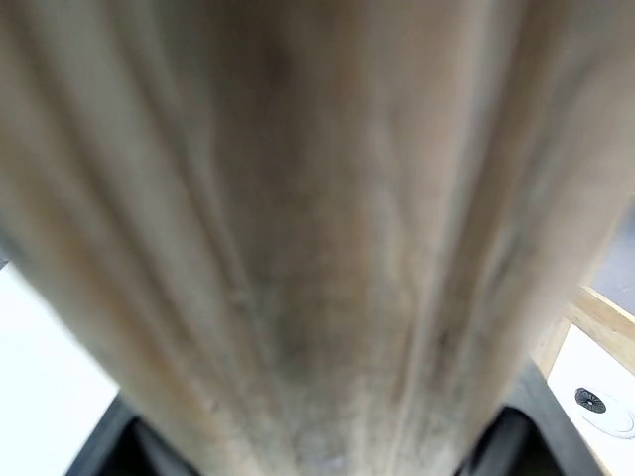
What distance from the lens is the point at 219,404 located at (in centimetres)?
5.3

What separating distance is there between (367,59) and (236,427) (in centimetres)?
7.8

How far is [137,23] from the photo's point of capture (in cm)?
5.1

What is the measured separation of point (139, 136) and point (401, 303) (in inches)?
2.16

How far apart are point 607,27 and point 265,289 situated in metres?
0.080

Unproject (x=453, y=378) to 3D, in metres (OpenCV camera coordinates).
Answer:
(0.022, 0.022, 0.052)

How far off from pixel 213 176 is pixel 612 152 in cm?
7.8

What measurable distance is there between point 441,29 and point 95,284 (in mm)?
75

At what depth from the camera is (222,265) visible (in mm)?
53

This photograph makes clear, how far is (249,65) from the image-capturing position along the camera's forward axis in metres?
0.050

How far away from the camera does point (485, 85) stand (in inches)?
2.03

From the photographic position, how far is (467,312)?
52 millimetres

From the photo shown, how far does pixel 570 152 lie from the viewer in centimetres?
5.6

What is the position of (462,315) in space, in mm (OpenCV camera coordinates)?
(23, 11, 52)

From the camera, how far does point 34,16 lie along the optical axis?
5.3 cm

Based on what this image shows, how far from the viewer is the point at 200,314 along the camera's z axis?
53 millimetres

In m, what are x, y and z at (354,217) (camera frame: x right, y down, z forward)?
(0.005, -0.006, 0.052)

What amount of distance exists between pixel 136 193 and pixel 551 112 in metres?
0.077
